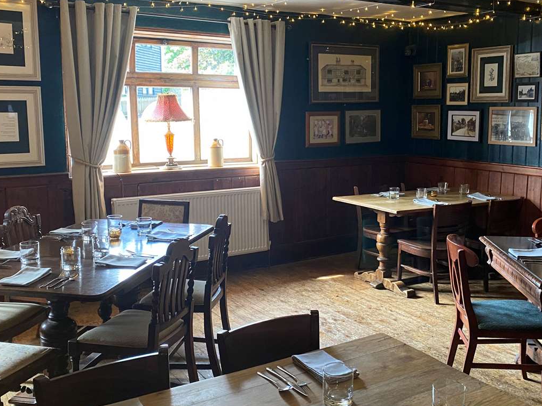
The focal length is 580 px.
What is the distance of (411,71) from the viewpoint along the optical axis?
7.13m

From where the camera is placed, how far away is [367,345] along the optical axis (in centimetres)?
216

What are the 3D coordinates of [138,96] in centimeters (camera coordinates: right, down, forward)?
(-129, -105, 573)

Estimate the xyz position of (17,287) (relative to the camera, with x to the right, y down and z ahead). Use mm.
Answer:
(-1274, 427, 2992)

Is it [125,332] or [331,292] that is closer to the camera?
[125,332]

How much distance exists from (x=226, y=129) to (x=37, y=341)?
9.67 feet

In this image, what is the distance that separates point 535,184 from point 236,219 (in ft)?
10.1

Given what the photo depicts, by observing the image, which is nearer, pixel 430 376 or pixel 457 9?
pixel 430 376

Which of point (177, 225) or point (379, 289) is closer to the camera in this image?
point (177, 225)

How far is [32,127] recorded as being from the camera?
5045 millimetres

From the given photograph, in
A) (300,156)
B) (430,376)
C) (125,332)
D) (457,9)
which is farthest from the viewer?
(300,156)

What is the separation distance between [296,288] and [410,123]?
2.91m

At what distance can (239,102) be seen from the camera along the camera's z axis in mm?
6350

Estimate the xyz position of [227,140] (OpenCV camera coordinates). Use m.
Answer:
(-0.47, -0.68, 6.34)

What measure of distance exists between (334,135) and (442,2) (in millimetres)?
2100

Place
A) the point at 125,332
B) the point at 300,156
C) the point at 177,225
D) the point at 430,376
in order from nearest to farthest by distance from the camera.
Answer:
the point at 430,376 → the point at 125,332 → the point at 177,225 → the point at 300,156

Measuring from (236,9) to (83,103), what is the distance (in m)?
1.87

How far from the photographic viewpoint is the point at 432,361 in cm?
203

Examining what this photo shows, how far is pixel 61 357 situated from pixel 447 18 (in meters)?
5.42

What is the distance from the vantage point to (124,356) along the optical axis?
3145 millimetres

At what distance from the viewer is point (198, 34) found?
5.84 m

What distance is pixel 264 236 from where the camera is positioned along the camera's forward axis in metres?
6.27

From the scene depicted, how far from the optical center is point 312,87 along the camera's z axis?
21.3 ft
